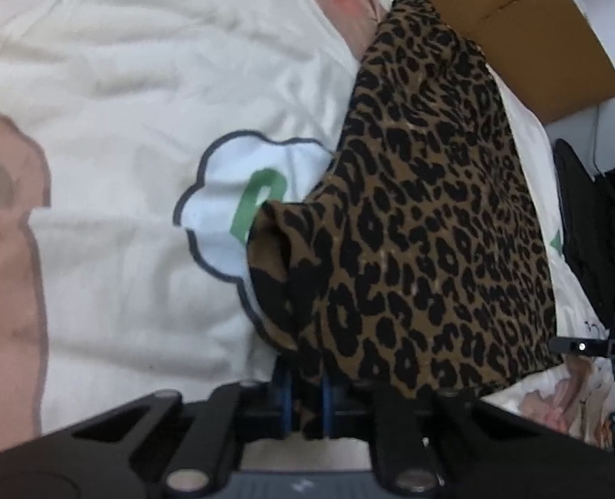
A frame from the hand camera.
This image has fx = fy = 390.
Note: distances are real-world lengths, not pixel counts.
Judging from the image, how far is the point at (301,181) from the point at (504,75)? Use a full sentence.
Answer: The point at (301,181) and the point at (504,75) sit about 55.3 centimetres from each other.
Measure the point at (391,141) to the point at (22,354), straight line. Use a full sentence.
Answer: The distance separating the point at (391,141) and the point at (22,354) is roughly 24.2 centimetres.
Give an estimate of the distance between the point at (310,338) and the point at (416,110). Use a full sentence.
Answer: The direct distance between the point at (310,338) and the point at (416,110) works out to 22.4 centimetres.
